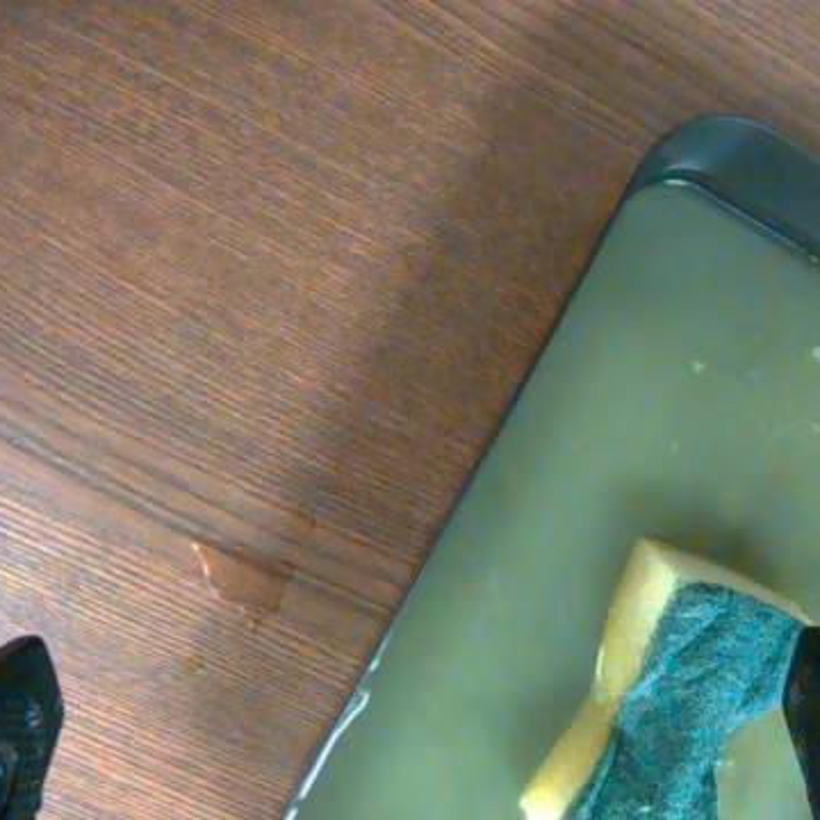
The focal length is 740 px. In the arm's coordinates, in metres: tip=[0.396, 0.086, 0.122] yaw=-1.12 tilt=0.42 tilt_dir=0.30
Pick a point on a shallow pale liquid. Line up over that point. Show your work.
Shallow pale liquid: at (752, 422)
Spot straight below the gripper: (396, 505)
Error right in the image ~ 0.110 m
Error up in the image ~ 0.027 m
Image right, in the arm's axes = (cos(yaw), sin(yaw)) = (cos(-1.12), sin(-1.12)) = (0.436, -0.900)
Image up, in the arm's axes = (-sin(yaw), cos(yaw)) = (0.900, 0.436)
Move = error right * image right + error up * image up = 0.110 * (0.436, -0.900) + 0.027 * (0.900, 0.436) = (0.072, -0.087) m
New position = tip + move = (0.396, 0.086) + (0.072, -0.087) = (0.468, -0.001) m
Length of the move = sqrt(0.072**2 + (-0.087)**2) = 0.113 m
Lined up before moving (within 0.02 m)? 0.113 >= 0.02, so no
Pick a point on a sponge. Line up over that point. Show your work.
Sponge: at (702, 629)
Spot straight below the gripper: (396, 505)
Error right in the image ~ 0.084 m
Error up in the image ~ -0.030 m
Image right, in the arm's axes = (cos(yaw), sin(yaw)) = (cos(-1.12), sin(-1.12)) = (0.436, -0.900)
Image up, in the arm's axes = (-sin(yaw), cos(yaw)) = (0.900, 0.436)
Move = error right * image right + error up * image up = 0.084 * (0.436, -0.900) + (-0.030) * (0.900, 0.436) = (0.010, -0.089) m
New position = tip + move = (0.396, 0.086) + (0.010, -0.089) = (0.406, -0.003) m
Length of the move = sqrt(0.010**2 + (-0.089)**2) = 0.090 m
Lined up before moving (within 0.02 m)? 0.090 >= 0.02, so no
